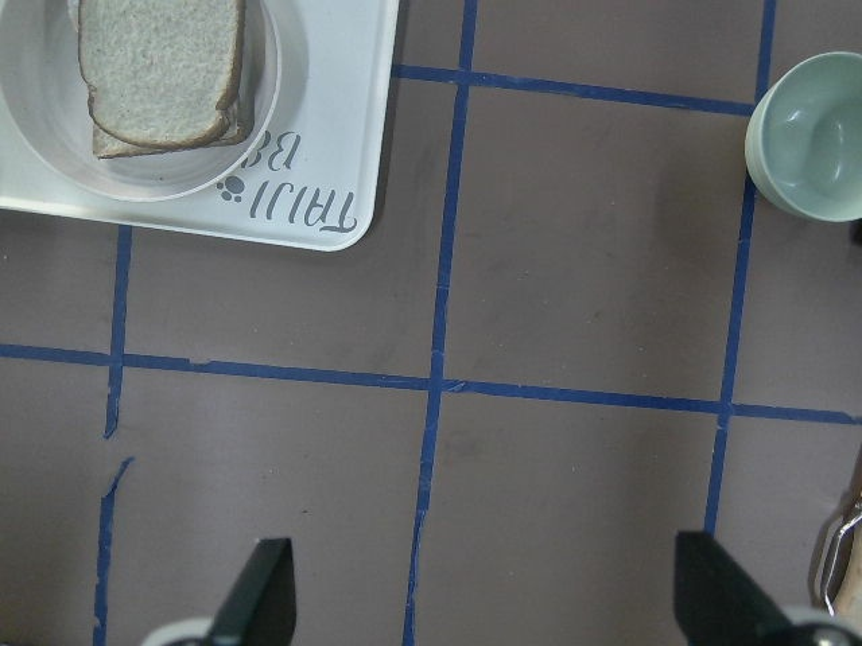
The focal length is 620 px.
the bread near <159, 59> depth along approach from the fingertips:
11 inches
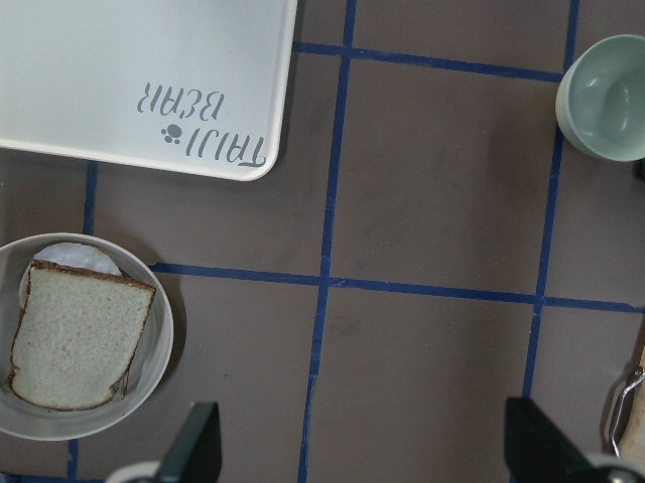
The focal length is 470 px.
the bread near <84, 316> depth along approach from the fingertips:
12 inches
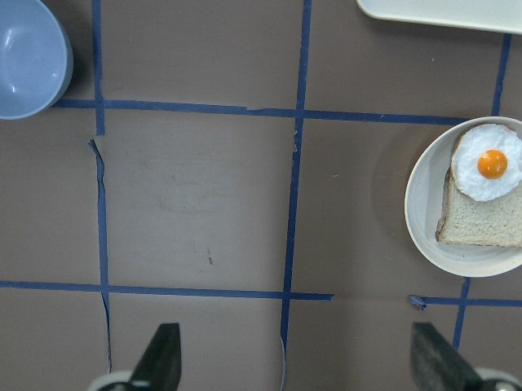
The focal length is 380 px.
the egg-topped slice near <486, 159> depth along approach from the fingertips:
11 inches
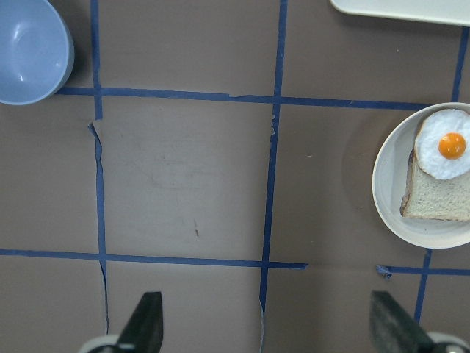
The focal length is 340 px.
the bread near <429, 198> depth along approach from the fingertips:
12 inches
